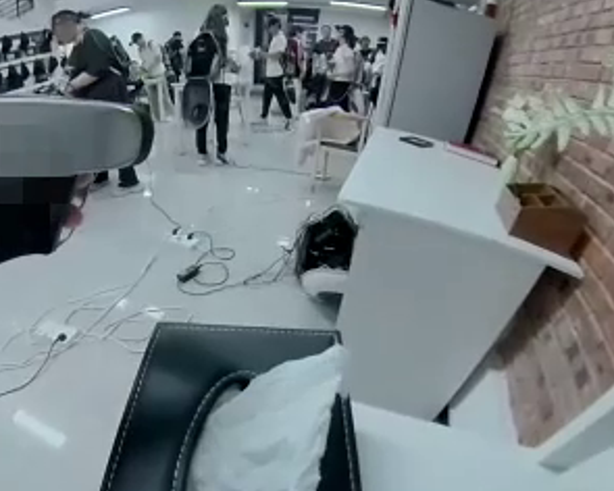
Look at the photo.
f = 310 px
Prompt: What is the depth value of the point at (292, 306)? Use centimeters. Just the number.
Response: 147

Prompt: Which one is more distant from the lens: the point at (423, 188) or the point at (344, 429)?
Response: point at (423, 188)

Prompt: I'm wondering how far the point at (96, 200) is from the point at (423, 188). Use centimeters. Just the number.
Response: 243

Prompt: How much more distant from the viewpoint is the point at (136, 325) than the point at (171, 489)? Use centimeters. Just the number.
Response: 115

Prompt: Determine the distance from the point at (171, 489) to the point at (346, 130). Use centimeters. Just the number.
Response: 264

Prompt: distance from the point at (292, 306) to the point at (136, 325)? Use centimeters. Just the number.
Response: 73

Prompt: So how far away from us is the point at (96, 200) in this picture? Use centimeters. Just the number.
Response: 229

